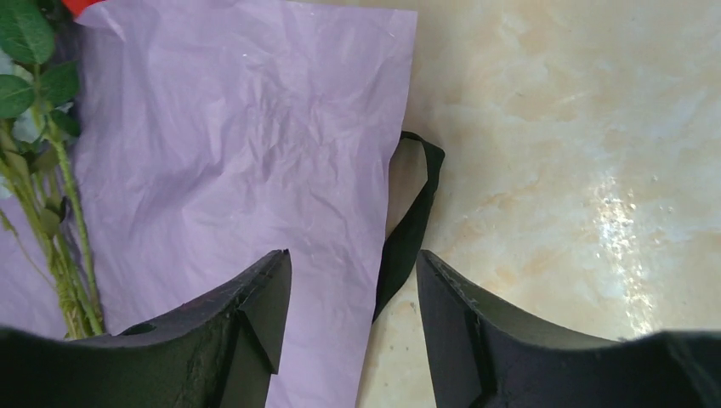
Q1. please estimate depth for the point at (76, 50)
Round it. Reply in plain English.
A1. The distance between the lens and the point at (76, 50) is 31 centimetres.

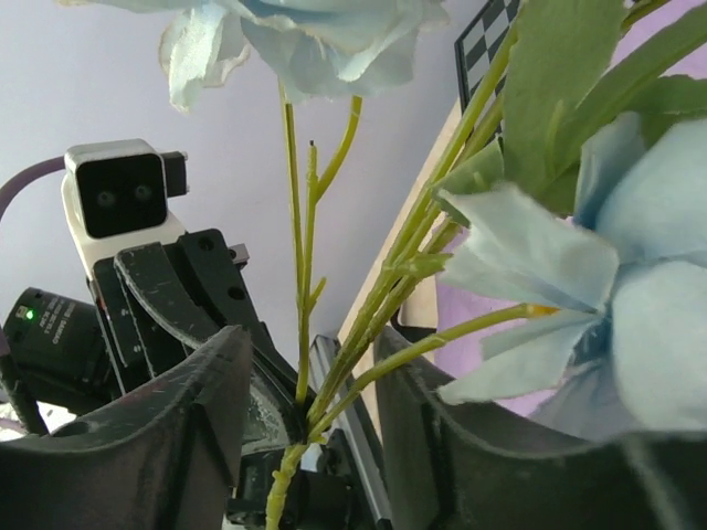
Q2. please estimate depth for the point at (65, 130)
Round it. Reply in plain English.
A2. The distance between the lens and the point at (65, 130) is 59 centimetres.

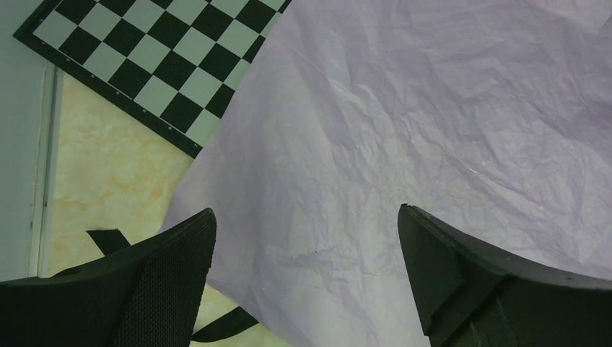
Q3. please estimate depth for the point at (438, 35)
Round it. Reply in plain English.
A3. The distance between the lens and the point at (438, 35) is 38 centimetres.

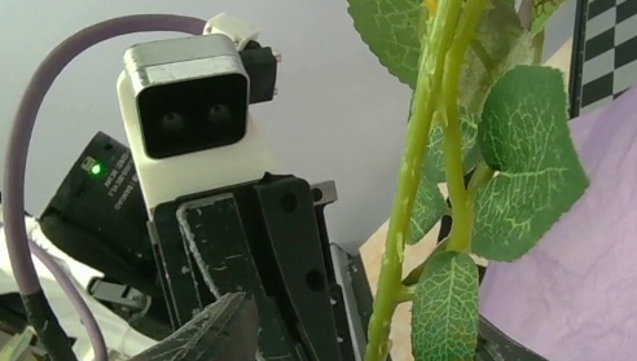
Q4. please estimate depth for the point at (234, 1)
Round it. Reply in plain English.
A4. The distance between the lens and the point at (234, 1) is 69 centimetres.

